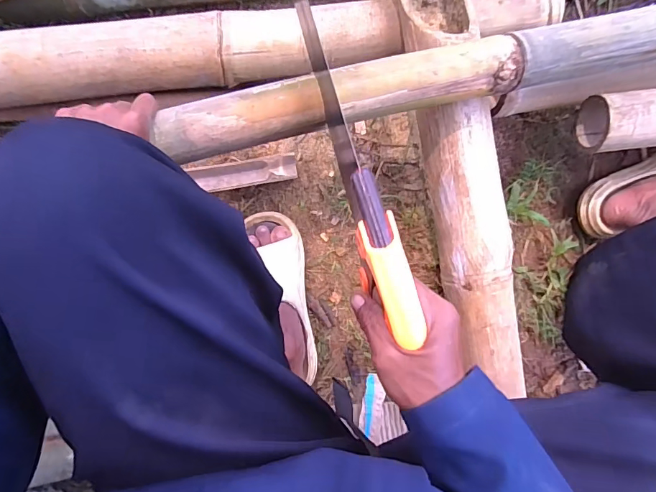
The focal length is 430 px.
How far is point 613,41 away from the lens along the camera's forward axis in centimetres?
46.5

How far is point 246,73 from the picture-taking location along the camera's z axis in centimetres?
55.5

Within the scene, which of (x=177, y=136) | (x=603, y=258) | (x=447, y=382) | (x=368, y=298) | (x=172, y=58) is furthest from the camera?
(x=603, y=258)

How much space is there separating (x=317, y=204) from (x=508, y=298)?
0.30 meters

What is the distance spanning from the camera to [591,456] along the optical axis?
1.311 ft

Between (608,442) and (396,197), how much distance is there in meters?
0.40

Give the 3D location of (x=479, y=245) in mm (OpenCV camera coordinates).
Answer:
(193, -1, 549)

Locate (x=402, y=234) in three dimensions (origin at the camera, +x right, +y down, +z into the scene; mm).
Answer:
(116, -18, 668)

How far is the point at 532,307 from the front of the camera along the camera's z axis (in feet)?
2.27

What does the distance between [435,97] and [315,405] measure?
1.113ft

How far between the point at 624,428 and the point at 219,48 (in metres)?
0.60

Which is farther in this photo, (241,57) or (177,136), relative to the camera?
(241,57)

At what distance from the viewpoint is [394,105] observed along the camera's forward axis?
1.496 ft

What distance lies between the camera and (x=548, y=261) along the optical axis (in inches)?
27.42

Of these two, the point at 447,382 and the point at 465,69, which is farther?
the point at 465,69

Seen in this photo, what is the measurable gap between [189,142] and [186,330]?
22.5cm

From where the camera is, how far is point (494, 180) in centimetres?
54.7

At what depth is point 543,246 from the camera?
2.305ft

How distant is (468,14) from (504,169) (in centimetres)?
24.9

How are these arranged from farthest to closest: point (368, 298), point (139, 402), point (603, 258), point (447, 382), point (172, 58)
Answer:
point (603, 258) > point (172, 58) > point (368, 298) > point (447, 382) > point (139, 402)

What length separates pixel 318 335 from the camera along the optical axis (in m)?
0.67

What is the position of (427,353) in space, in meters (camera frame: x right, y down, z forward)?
(0.073, 0.080, 0.319)

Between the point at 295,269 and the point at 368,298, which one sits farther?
the point at 295,269
